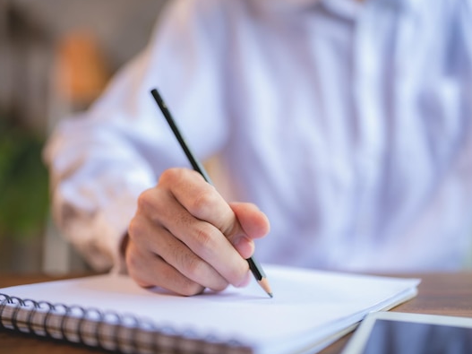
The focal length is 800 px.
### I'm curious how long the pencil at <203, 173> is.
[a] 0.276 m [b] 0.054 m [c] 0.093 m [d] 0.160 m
d

